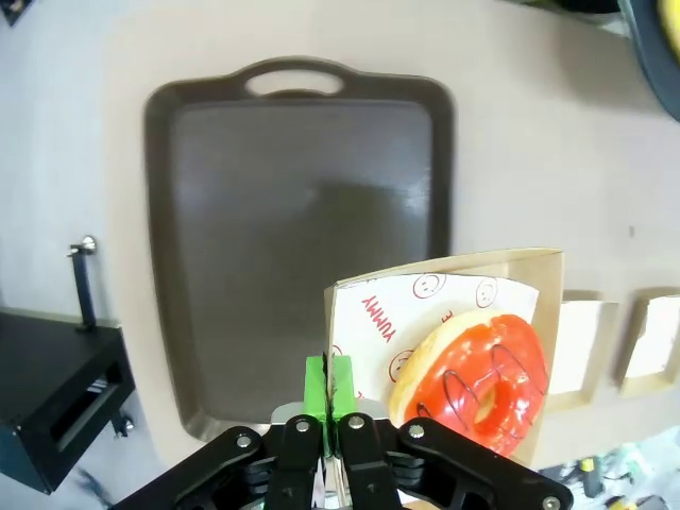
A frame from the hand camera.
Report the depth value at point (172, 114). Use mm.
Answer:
Approximately 331 mm
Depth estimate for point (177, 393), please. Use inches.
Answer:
Approximately 15.2 in
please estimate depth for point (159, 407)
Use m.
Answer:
Approximately 0.418 m
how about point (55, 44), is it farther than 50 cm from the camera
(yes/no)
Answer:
Yes
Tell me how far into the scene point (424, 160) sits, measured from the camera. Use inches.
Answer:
Approximately 13.7 in
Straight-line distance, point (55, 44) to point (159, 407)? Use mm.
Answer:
Approximately 1459 mm
